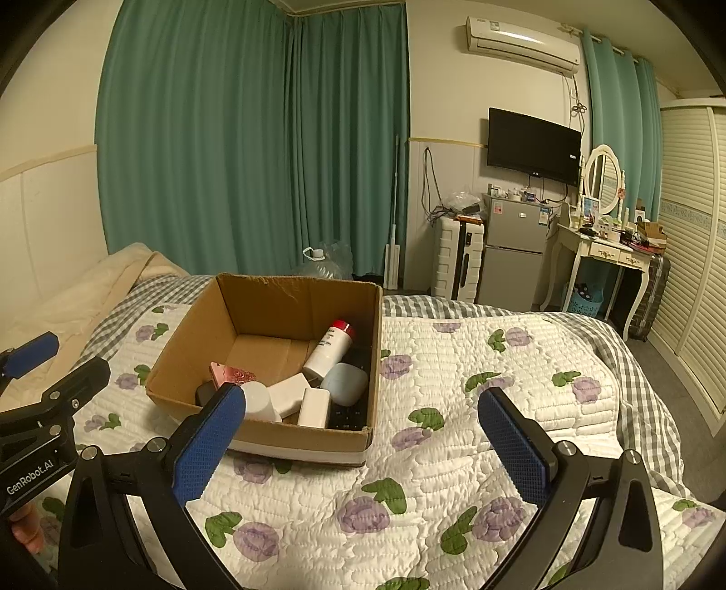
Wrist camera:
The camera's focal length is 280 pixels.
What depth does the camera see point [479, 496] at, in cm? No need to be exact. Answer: 19
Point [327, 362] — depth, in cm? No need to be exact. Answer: 33
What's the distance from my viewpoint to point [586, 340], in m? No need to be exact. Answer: 0.33
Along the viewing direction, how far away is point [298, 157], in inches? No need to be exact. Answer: 77
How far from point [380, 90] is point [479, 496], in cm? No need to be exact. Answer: 231
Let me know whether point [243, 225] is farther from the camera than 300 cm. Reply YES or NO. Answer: NO.
